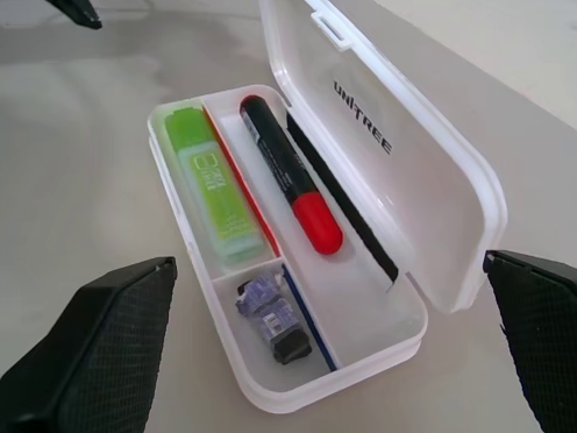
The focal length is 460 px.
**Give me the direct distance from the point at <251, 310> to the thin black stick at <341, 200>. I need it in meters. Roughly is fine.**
0.07 meters.

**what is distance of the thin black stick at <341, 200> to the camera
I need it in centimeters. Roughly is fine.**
24 centimeters.

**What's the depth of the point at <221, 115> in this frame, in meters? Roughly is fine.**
0.29 meters.

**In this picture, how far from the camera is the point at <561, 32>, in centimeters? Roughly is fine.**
43 centimeters.

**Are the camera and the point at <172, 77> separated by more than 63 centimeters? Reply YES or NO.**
NO.

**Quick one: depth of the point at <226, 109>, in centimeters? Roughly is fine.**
29 centimeters.

